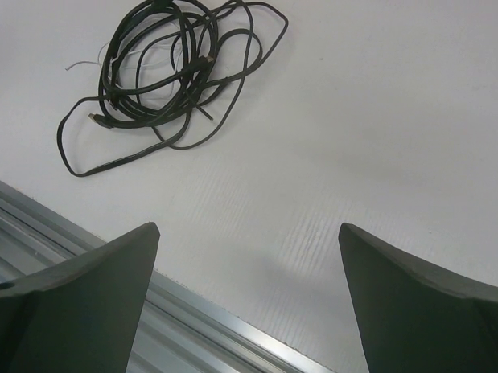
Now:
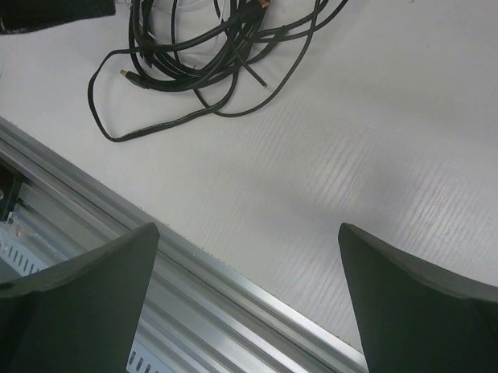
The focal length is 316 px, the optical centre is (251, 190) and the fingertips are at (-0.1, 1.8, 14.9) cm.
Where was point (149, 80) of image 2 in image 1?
[113, 120]
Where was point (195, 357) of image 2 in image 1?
out of view
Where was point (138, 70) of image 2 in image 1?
[105, 113]
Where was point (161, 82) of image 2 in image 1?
[124, 122]
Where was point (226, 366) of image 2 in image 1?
out of view
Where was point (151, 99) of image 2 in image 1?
[114, 138]
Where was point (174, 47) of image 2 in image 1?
[137, 90]
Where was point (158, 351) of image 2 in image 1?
out of view
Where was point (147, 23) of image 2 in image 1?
[115, 78]
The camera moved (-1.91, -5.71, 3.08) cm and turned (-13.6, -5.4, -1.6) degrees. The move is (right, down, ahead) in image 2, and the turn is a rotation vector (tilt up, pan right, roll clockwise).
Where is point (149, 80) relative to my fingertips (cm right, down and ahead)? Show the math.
In image 1: (113, 120)
Lens distortion: small
With the camera's turn undone = (113, 120) rotated by (13.6, 5.4, 1.6) degrees = (140, 36)
Disparity in y = 36 − 80 = -44 px
Pixels from centre = 36 − 190 = -154 px
Depth = (focal length × move down − pixels from centre × move ahead) ÷ disparity = (316 × (-5.71) − (-154) × 3.08) ÷ (-44) = (-1804.36 − (-474.32)) ÷ (-44) = -1330.04 ÷ (-44) = 30.2 cm
Right of the camera = (x − centre x) × depth ÷ focal length = (149 − 251) × 30.2 ÷ 316 = -9.7 cm
Down from the camera = (y − centre y) × depth ÷ focal length = (80 − 190) × 30.2 ÷ 316 = -10.5 cm
Offset = (right, down, depth) − fingertips = (-9.7, -10.5, 30.2) − (-0.1, 1.8, 14.9) = (-9.6, -12.3, 15.3) cm
Is that point where the fingertips would close? no
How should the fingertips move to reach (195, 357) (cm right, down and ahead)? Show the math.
In image 1: out of view, so can't triangulate
Estimated depth ≈ 30.9 cm
Right of the camera ≈ -5.5 cm
Down from the camera ≈ 16.6 cm
Offset = (right, down, depth) − fingertips = (-5.5, 16.6, 30.9) − (-0.1, 1.8, 14.9) = (-5.4, 14.8, 16.0) cm
Is that point where the fingertips would close? no
